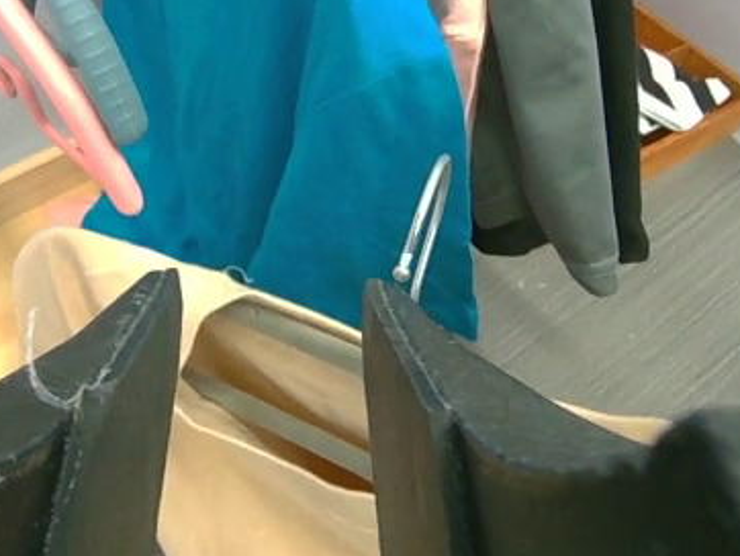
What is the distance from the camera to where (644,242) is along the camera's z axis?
51.3 centimetres

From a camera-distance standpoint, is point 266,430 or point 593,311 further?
point 593,311

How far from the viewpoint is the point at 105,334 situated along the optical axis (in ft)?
0.355

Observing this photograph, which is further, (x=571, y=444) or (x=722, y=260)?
(x=722, y=260)

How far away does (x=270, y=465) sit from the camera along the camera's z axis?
34.6 centimetres

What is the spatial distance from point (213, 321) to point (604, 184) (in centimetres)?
19.7

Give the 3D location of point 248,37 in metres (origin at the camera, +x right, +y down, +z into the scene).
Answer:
(-0.060, -0.118, 0.383)

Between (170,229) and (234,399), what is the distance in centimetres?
33.2

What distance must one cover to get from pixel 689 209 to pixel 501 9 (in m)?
0.491

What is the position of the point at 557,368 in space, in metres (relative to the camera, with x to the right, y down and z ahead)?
(0.148, 0.072, 0.674)

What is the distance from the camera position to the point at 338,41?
30.5 centimetres

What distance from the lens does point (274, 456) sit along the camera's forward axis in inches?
13.38

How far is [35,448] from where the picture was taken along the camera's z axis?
68 millimetres

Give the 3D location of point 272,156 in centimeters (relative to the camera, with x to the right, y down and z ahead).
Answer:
(-5.1, -6.4, 41.7)

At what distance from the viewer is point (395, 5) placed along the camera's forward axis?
29.6cm

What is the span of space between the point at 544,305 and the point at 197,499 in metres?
0.396

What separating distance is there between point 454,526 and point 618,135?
38.5cm

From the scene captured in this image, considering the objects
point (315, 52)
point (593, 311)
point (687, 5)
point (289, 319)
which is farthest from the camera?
point (687, 5)

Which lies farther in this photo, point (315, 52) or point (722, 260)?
point (722, 260)

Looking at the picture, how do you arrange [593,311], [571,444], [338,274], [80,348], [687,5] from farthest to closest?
1. [687,5]
2. [593,311]
3. [338,274]
4. [80,348]
5. [571,444]

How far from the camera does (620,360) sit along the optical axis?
2.236 feet

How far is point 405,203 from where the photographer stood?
36.4 cm

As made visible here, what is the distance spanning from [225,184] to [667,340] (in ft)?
1.339
